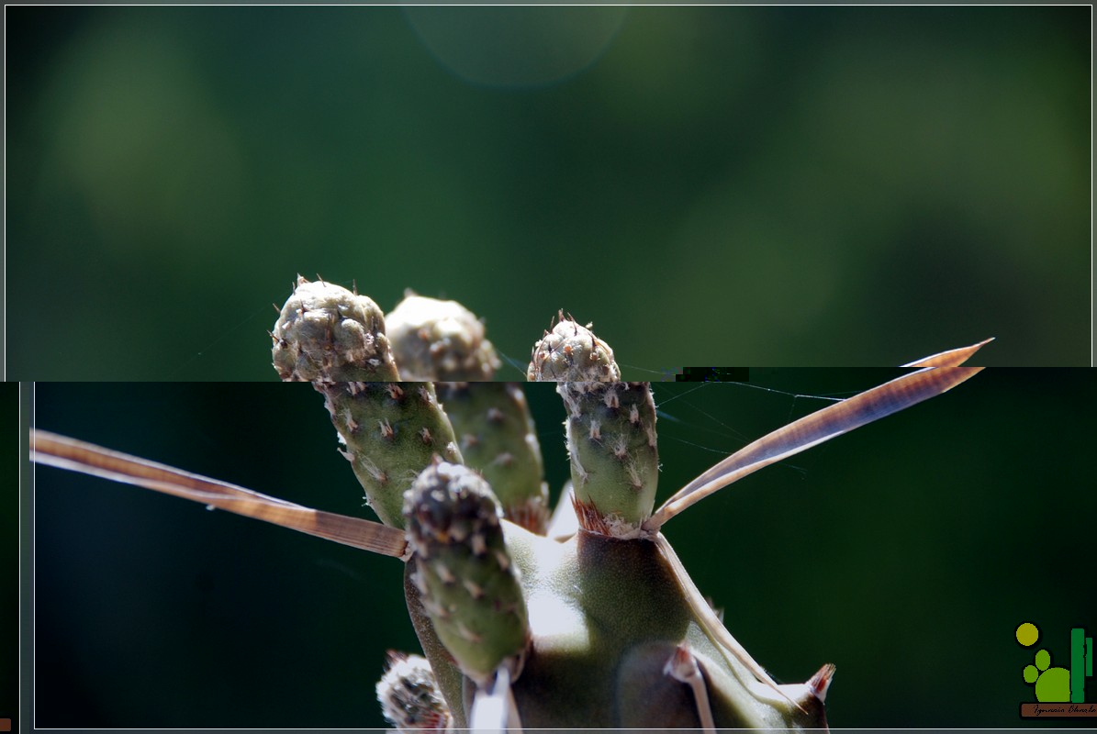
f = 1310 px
Q: What's the z-distance of the spiny cactus crown at pixel x=465, y=571 from the camera? Round it.
A: Roughly 10 cm from the viewpoint.
